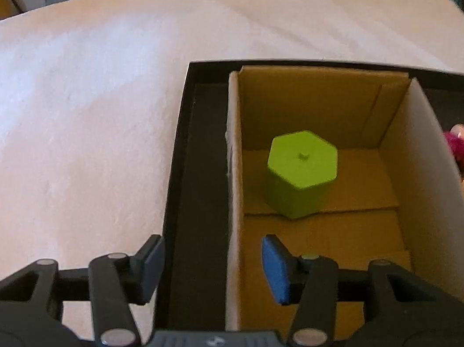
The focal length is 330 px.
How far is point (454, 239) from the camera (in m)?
0.176
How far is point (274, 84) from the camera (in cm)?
25.3
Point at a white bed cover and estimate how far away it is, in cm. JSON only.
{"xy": [20, 142], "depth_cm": 37.2}
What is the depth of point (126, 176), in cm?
32.2
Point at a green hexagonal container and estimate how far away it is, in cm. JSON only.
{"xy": [302, 163], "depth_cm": 24.0}
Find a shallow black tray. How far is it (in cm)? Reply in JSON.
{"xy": [192, 286], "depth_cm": 25.0}
